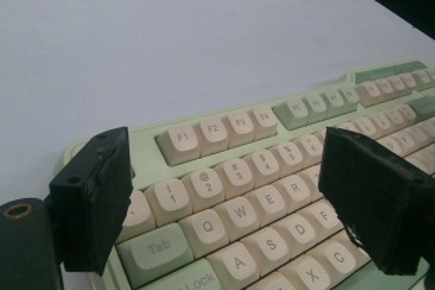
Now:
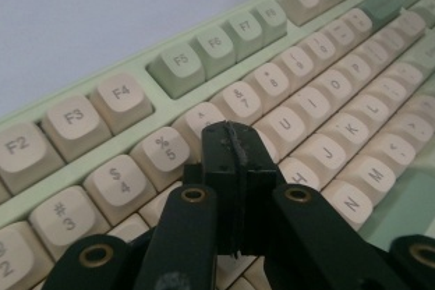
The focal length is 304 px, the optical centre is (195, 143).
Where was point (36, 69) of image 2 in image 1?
[187, 98]
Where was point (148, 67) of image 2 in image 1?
[273, 109]
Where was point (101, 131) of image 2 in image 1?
[250, 136]
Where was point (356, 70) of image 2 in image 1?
[405, 141]
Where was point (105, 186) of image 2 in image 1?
[257, 162]
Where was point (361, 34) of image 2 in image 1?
[408, 120]
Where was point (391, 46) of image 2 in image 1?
[429, 133]
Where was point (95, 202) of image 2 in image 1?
[250, 170]
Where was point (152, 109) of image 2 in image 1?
[275, 133]
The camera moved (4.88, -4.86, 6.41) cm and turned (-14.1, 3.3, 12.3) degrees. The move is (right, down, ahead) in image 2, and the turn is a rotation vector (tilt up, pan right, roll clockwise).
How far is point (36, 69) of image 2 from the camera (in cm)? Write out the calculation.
In image 1: (187, 98)
Lens distortion: small
Without the rotation = (187, 98) rotated by (14.1, -3.3, -12.3) degrees = (150, 22)
Shift in x = 150 - 36 = 114 px
Pixels from centre = 150 - 195 = -45 px
Depth = (focal length × move right - pixels from centre × move ahead) / shift = (304 × 4.88 - (-45) × 6.41) / 114 = (1483.52 - (-288.45)) / 114 = 1771.97 / 114 = 15.5 cm
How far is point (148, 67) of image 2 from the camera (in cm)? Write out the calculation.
In image 1: (273, 109)
Lens distortion: small
Without the rotation = (273, 109) rotated by (14.1, -3.3, -12.3) degrees = (241, 16)
Shift in x = 241 - 148 = 93 px
Pixels from centre = 241 - 195 = 46 px
Depth = (focal length × move right - pixels from centre × move ahead) / shift = (304 × 4.88 - 46 × 6.41) / 93 = (1483.52 - 294.86) / 93 = 1188.66 / 93 = 12.8 cm
